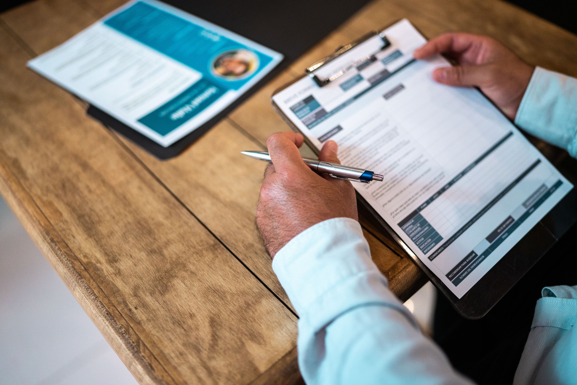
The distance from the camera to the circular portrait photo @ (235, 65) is 65.3 centimetres.
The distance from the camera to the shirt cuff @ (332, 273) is 39.2 centimetres.
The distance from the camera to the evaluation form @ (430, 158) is 51.4 centimetres.
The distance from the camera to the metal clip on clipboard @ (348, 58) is 55.9 centimetres.
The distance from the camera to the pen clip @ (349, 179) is 46.5 centimetres.
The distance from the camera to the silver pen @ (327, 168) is 46.2 centimetres.
